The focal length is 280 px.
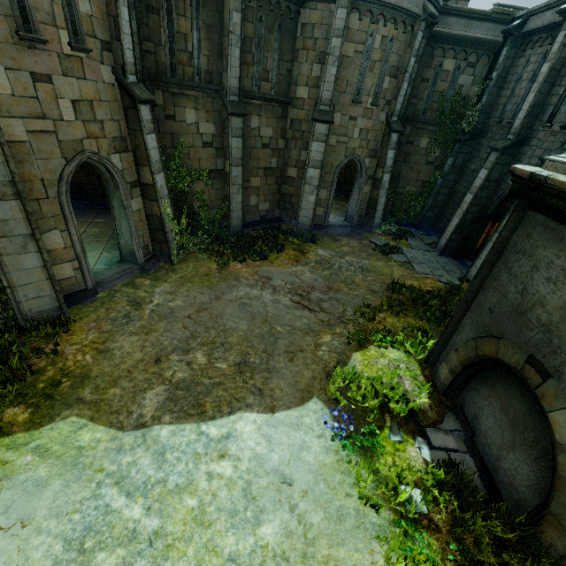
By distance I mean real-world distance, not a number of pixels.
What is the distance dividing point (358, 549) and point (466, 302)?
5.13m

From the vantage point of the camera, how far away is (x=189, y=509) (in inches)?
168

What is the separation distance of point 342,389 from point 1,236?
846 centimetres

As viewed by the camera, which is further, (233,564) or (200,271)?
(200,271)

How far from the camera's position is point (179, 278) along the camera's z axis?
10.2 metres

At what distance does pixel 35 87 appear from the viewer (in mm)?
6258

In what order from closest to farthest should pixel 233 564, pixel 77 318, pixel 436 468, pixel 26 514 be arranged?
pixel 233 564
pixel 26 514
pixel 436 468
pixel 77 318

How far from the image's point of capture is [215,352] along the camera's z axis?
739 centimetres

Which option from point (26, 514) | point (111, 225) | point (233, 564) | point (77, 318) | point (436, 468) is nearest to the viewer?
point (233, 564)

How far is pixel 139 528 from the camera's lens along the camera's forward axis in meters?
4.01

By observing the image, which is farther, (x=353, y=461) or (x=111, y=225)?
(x=111, y=225)

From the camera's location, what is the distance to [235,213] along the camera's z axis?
13.4 meters

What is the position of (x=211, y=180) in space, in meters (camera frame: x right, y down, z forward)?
(-3.06, -4.39, 12.16)

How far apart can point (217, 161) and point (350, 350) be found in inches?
382

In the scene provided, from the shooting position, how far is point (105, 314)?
26.8ft

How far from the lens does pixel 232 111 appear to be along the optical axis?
11.1 meters

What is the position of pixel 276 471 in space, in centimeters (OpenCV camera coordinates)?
(-12, 332, 497)

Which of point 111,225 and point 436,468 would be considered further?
point 111,225

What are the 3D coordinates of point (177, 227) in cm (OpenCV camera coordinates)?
(-403, -211, 1079)

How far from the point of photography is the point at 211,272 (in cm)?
1062

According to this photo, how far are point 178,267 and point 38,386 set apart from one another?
223 inches

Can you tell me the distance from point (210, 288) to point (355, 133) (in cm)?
1057

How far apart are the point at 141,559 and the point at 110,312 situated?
6.20 meters
